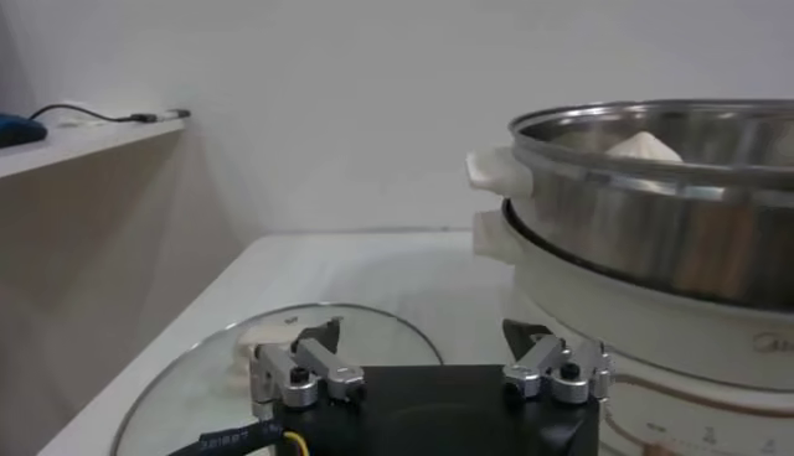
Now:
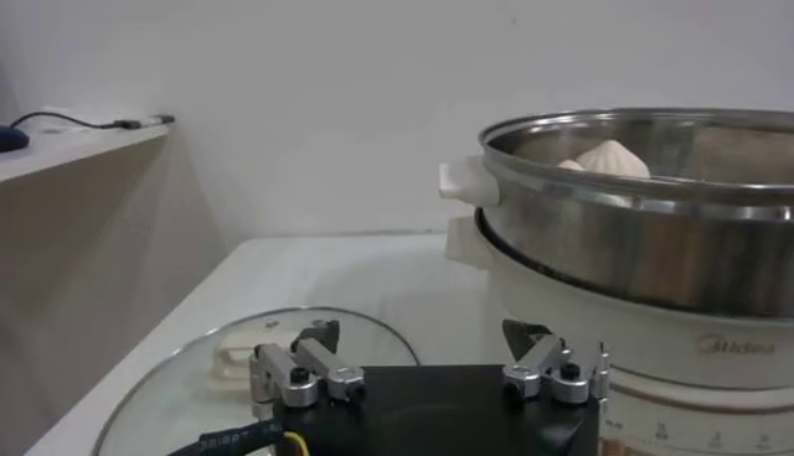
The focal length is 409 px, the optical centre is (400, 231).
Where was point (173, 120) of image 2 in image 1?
[188, 115]
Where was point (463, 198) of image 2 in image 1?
[494, 189]
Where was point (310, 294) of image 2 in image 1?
[328, 290]
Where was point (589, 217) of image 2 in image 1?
[630, 205]
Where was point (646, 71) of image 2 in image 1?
[674, 62]
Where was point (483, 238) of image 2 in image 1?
[513, 231]
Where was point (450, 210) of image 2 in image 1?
[469, 206]
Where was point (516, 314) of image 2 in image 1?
[547, 309]
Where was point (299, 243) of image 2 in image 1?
[315, 239]
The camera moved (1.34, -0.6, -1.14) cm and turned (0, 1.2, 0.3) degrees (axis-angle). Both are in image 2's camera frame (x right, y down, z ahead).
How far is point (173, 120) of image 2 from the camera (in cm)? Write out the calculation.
Same point in image 1: (188, 115)
Lens distortion: small
Without the rotation = (188, 115) rotated by (0, -1.2, -0.3) degrees = (176, 115)
Shift in y = 115 - 120 = -5 px, too small to triangulate
Depth by eye ~ 67.0 cm
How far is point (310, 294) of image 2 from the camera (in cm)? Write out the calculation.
Same point in image 1: (328, 290)
Lens distortion: small
Without the rotation = (328, 290) rotated by (0, -1.2, -0.3) degrees = (319, 291)
Shift in x = 319 - 310 = 9 px, too small to triangulate
Depth by eye ~ 55.0 cm
